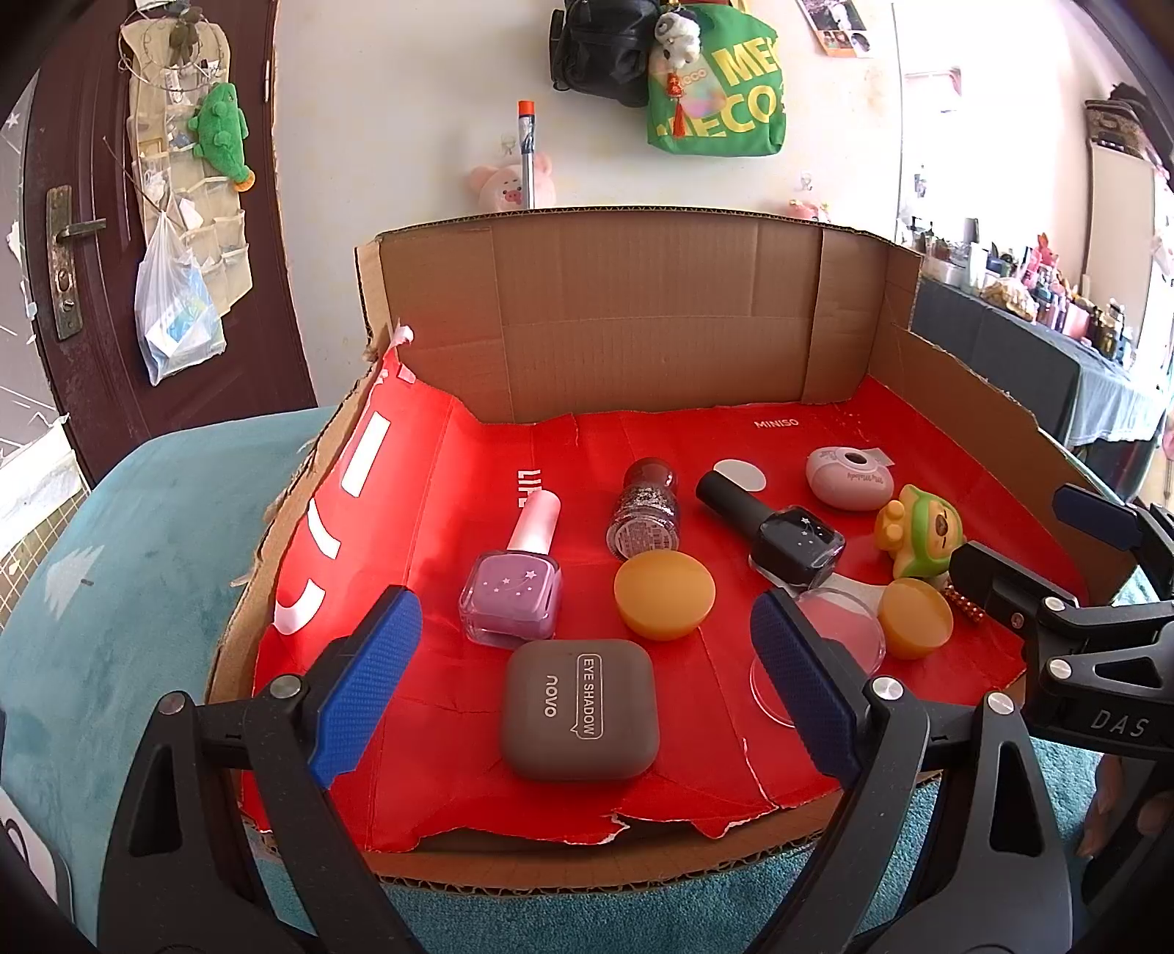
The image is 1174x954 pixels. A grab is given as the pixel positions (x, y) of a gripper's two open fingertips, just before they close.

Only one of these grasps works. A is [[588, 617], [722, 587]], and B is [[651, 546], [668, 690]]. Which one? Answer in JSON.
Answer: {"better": "A", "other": "blocked"}

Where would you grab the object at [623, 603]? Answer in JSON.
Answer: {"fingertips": [[586, 598], [736, 618]]}

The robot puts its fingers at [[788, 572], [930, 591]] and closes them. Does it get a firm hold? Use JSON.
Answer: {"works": false, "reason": "slips"}

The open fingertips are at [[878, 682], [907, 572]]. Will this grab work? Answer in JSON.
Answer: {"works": false, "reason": "blocked"}

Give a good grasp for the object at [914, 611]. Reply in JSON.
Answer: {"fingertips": [[858, 589], [955, 666]]}

